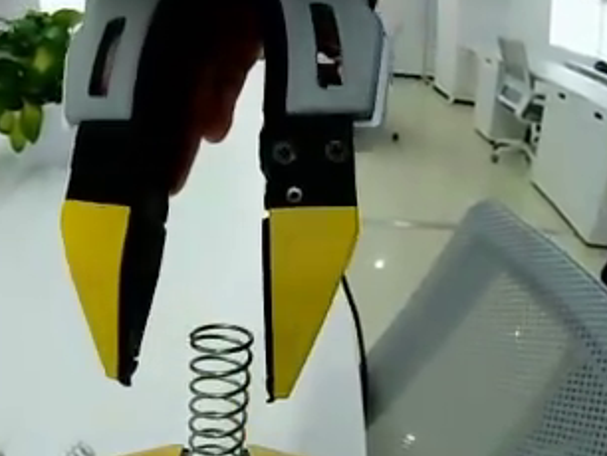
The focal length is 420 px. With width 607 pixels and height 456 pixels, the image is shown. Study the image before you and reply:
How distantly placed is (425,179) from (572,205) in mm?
973

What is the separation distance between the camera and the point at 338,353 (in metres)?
0.341

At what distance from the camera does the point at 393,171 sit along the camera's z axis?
2701 mm

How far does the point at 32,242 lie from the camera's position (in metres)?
0.461

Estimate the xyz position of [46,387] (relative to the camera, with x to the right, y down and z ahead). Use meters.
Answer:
(-0.206, 0.131, 0.278)

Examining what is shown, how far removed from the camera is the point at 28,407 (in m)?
0.258

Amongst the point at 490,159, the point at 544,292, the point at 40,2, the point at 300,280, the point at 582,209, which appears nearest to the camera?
the point at 300,280

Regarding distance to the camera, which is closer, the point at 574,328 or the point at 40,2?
the point at 574,328

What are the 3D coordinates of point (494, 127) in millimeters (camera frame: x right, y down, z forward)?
(1562, -804, 3072)

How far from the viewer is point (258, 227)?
51.2 centimetres

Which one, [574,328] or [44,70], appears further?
[44,70]

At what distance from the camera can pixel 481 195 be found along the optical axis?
8.073ft

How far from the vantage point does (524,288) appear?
0.766 ft

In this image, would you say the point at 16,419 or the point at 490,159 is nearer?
the point at 16,419

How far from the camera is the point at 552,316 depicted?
0.213 m

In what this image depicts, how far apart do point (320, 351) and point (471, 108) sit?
4506 mm

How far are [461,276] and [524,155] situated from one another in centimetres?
339.3

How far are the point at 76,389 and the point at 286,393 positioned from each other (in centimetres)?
27.2

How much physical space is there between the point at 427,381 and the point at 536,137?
3083 mm

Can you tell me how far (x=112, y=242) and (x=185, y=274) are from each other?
0.340m

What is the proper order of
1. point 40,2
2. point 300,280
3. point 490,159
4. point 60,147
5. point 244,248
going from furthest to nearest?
point 40,2
point 490,159
point 60,147
point 244,248
point 300,280

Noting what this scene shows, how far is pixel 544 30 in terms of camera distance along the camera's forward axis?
384.2 cm

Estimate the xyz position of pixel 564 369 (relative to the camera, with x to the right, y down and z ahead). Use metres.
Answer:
(0.157, 0.077, 0.202)
